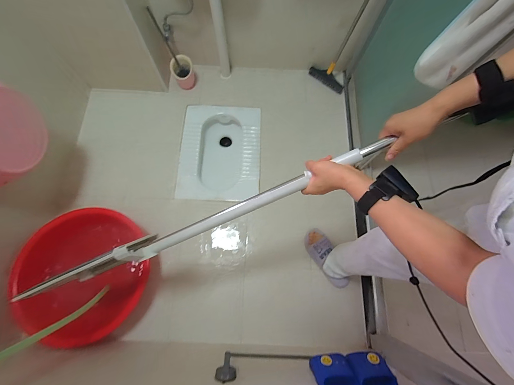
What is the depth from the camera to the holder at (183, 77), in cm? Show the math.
Edge pixels: (177, 54), (189, 90)
True size across the view ≈ 20.4 cm
Size in the image = sqrt((189 - 177)^2 + (90 - 54)^2) = 38 px
Focal length ≈ 230 px
Distance = focal length * true size / size in the image = 230 * 20.4 / 38 = 123.5 cm
